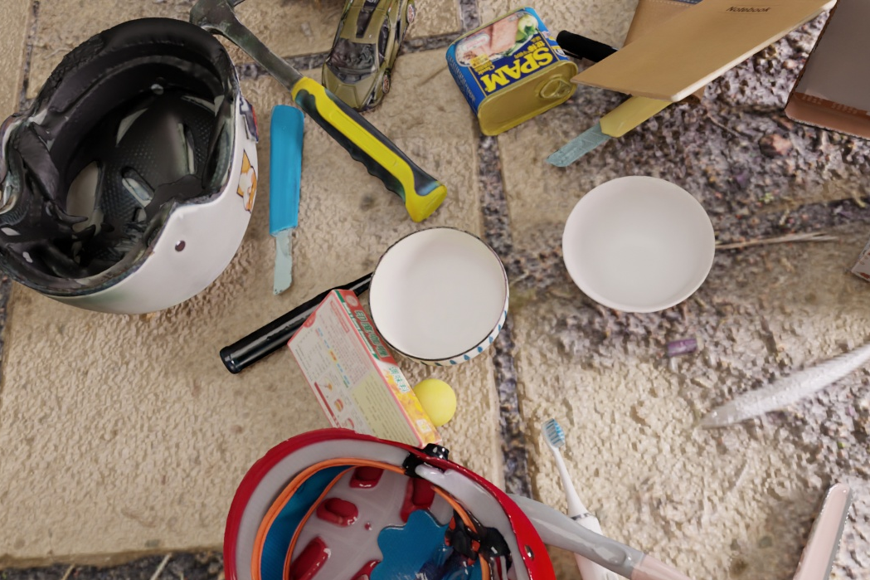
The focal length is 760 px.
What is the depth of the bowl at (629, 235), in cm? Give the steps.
Edges: (562, 244), (715, 244)
Actual span ≈ 12.8 cm
Span in pixels = 715 − 562 = 153 px
Depth = focal length × actual span ÷ span in pixels = 760 × 12.8 ÷ 153 = 63.6 cm
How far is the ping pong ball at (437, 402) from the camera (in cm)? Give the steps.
Edges: (422, 380), (450, 421)
Actual span ≈ 4.1 cm
Span in pixels = √((450 − 422)² + (421 − 380)²) = 50 px
Depth = focal length × actual span ÷ span in pixels = 760 × 4.1 ÷ 50 = 62.3 cm
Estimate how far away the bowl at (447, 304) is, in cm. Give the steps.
Edges: (368, 296), (509, 296)
Actual span ≈ 11.9 cm
Span in pixels = 509 − 368 = 141 px
Depth = focal length × actual span ÷ span in pixels = 760 × 11.9 ÷ 141 = 64.1 cm
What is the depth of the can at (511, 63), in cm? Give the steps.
Edges: (462, 93), (558, 45)
Actual span ≈ 10.2 cm
Span in pixels = √((558 − 462)² + (93 − 45)²) = 107 px
Depth = focal length × actual span ÷ span in pixels = 760 × 10.2 ÷ 107 = 72.4 cm
